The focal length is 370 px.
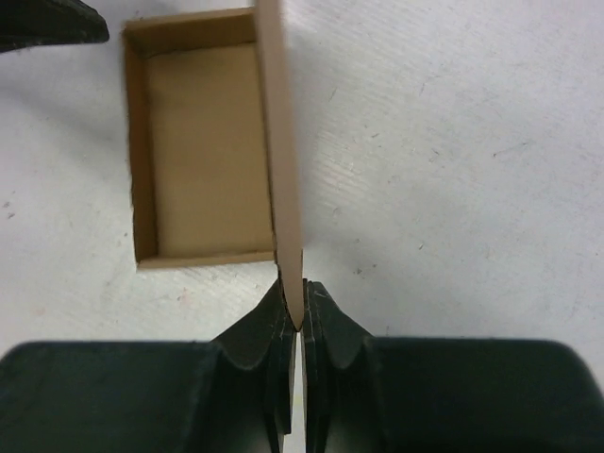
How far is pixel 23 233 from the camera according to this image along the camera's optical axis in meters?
0.24

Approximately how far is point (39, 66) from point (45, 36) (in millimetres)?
122

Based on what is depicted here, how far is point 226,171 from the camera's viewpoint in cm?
21.8

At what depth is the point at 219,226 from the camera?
0.22 m

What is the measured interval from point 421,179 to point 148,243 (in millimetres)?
166

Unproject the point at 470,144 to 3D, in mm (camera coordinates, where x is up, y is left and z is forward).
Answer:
(47, -100, 217)

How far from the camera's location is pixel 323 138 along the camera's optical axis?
22.5 cm

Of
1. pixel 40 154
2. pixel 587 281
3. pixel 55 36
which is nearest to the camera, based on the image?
pixel 55 36

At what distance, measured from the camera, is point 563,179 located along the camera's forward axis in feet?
0.70

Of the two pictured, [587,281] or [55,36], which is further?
[587,281]

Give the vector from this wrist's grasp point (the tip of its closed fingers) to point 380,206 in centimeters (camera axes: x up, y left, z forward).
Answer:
(3.0, -5.1, 7.3)

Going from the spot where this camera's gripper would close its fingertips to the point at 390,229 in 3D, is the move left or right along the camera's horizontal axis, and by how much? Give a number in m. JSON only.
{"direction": "right", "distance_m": 0.057}

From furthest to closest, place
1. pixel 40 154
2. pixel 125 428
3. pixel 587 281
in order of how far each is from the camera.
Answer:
pixel 40 154
pixel 587 281
pixel 125 428

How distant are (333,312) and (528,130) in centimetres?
18.5

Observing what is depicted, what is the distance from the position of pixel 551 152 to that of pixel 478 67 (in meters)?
0.07

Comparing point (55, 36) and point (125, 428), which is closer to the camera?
point (125, 428)

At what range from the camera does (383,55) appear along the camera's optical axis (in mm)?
221

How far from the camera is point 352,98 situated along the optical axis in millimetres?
223

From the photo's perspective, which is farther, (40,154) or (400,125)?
(40,154)

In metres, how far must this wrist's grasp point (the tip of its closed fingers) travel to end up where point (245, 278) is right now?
0.09

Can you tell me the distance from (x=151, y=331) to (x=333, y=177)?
15.1 centimetres

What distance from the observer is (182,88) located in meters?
0.22

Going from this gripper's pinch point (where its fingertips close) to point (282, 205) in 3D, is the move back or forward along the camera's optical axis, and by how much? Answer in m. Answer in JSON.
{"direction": "back", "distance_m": 0.038}

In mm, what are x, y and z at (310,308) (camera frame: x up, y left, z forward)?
(-24, -3, 107)

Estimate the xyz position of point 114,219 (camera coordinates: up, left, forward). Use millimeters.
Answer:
(4, 119, 237)

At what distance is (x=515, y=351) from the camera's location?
0.104 feet

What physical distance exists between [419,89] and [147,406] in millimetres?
229
